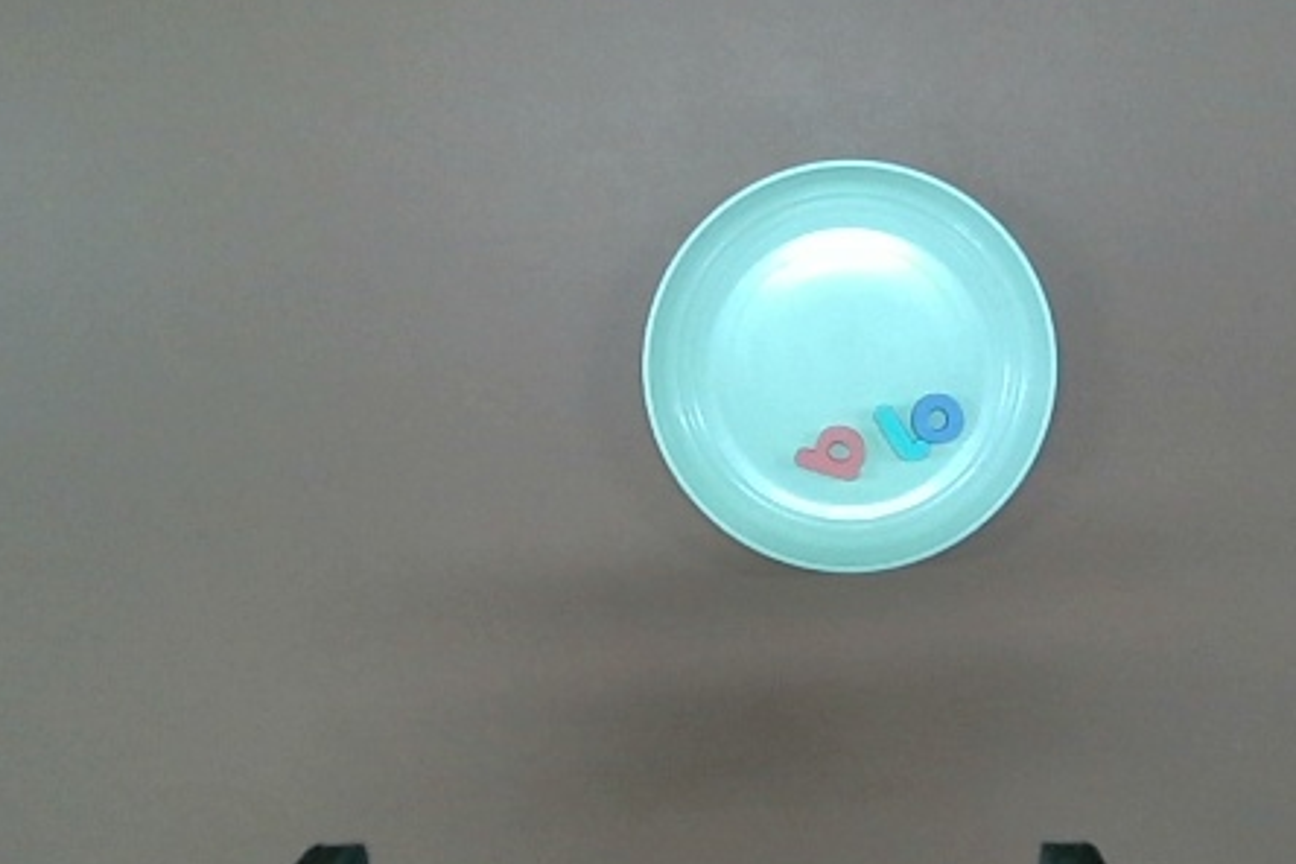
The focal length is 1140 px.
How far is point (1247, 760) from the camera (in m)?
0.584
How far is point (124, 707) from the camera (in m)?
0.595
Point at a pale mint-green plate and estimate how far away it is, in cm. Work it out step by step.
Position in the image: (850, 319)
Edge pixels: (643, 366), (1055, 366)
Size in the image = 1055 - 643 = 412 px
Physical size ≈ 19.6 cm
Depth = focal length * physical size / size in the image = 1140 * 19.6 / 412 = 54.2 cm
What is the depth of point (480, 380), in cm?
57.0
